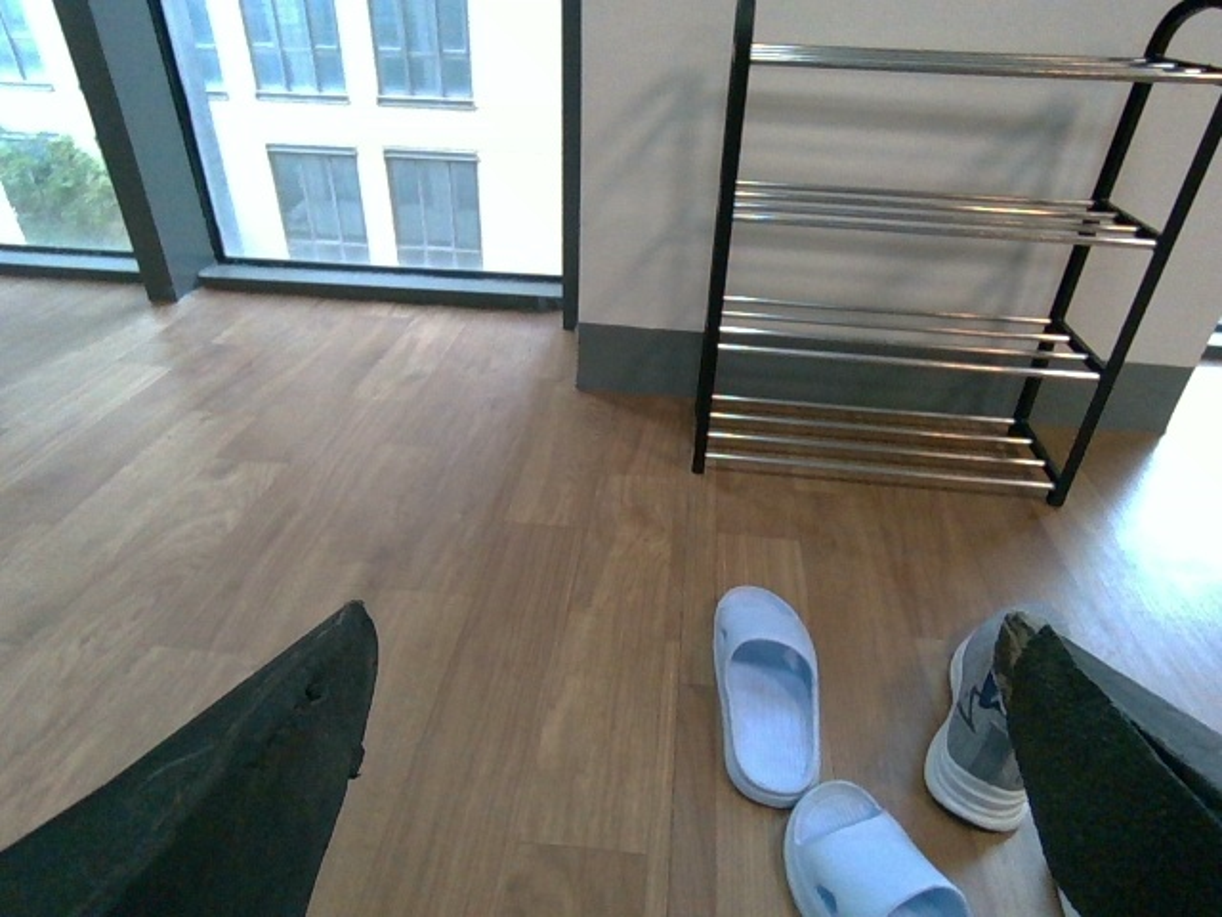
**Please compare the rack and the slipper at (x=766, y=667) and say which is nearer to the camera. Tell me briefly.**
Looks like the slipper.

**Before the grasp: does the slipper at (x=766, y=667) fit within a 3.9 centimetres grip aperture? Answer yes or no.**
no

